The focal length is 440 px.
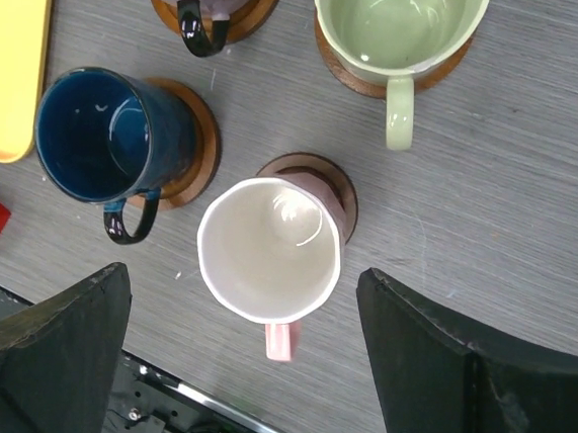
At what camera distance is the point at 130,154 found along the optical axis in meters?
0.36

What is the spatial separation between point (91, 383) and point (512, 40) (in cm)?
32.8

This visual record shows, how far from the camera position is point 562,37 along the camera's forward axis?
0.30m

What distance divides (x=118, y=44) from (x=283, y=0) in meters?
0.14

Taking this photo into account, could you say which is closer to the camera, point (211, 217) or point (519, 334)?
point (211, 217)

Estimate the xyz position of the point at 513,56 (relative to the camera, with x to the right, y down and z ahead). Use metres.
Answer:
(0.152, -0.109, 0.311)

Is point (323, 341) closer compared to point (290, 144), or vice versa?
point (290, 144)

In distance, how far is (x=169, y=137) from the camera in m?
0.29

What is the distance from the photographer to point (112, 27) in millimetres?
358

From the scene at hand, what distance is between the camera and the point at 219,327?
38.7 centimetres

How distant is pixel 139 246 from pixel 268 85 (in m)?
0.18

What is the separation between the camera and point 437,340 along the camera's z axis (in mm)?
89

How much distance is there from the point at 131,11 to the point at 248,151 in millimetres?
152

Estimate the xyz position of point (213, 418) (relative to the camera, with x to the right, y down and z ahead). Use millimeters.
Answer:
(-70, 187, 396)

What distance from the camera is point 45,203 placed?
0.40m

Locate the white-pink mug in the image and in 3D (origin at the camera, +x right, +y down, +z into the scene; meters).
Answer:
[269,250], at (-0.014, 0.023, 0.298)

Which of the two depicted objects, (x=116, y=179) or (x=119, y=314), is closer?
(x=119, y=314)

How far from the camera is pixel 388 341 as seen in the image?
0.393 feet
